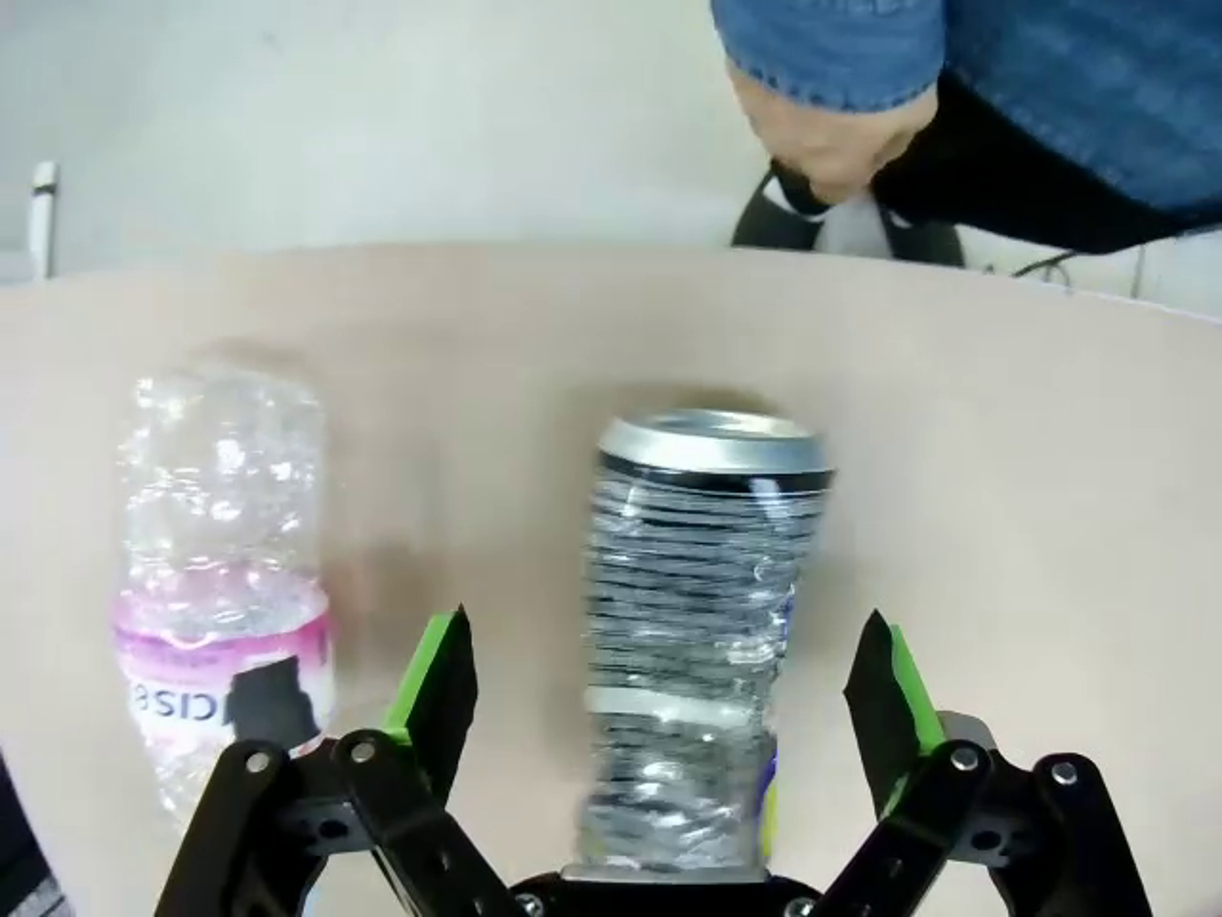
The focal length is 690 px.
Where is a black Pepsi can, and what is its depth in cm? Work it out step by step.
Location: (695, 631)
Opposite edges: (587, 635), (783, 656)
Size in the image = sqrt((783 - 587)^2 + (656 - 635)^2) = 197 px
Actual size ≈ 4.0 cm
Depth = focal length * actual size / size in the image = 690 * 4.0 / 197 = 14.0 cm
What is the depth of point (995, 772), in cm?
8.9
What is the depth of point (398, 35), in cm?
95.4
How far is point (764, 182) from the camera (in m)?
0.966
